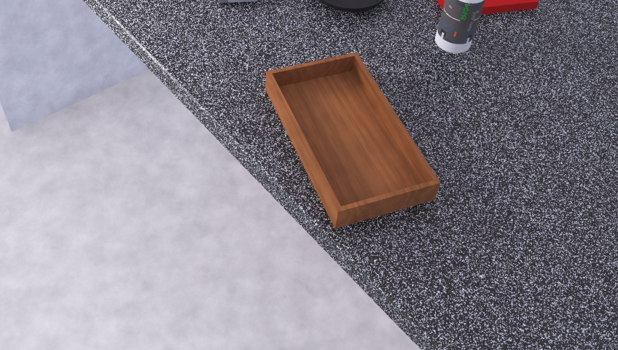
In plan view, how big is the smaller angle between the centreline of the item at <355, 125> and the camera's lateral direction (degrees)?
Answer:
68 deg.
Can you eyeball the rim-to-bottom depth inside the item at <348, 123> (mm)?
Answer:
24 mm.
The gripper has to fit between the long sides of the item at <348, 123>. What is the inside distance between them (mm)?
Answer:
105 mm.
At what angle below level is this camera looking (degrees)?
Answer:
51 deg.
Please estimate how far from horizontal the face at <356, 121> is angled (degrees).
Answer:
0 deg.
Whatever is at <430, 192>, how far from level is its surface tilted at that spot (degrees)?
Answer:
90 deg.
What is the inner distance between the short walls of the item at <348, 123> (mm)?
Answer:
201 mm.
